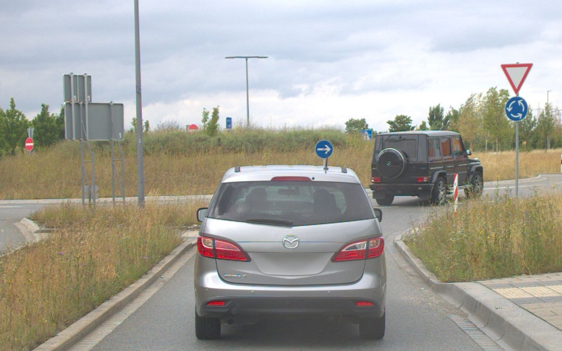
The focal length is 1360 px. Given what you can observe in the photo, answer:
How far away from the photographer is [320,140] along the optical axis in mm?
50540

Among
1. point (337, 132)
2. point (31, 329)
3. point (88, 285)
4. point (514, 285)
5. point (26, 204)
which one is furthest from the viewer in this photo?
point (337, 132)

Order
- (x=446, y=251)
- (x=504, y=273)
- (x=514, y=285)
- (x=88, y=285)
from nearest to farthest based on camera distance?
(x=88, y=285) < (x=514, y=285) < (x=504, y=273) < (x=446, y=251)

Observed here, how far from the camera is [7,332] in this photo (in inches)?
403

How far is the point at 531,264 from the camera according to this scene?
57.4 feet

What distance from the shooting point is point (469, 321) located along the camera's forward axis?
46.4 feet

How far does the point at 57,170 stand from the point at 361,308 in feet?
121

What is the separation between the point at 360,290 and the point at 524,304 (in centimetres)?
300

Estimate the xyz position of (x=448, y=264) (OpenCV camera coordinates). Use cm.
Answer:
(223, 117, 1803)

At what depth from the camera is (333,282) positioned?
38.2ft

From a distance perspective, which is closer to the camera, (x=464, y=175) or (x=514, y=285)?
(x=514, y=285)

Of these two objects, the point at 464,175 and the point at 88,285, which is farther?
the point at 464,175

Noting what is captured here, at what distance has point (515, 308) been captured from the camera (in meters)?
13.5

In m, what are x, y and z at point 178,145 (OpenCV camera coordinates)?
(-3.69, -1.06, 49.25)

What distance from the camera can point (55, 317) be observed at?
11.9 m

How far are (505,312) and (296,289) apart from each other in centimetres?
267

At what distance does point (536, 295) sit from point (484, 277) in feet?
9.48

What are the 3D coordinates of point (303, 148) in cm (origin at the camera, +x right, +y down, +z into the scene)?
(82, -97, 4964)

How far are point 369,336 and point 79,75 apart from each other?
21.0 meters

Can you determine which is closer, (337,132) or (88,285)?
(88,285)

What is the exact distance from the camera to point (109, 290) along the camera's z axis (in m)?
15.4

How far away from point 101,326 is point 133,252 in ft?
20.5

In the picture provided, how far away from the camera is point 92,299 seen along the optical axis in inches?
557
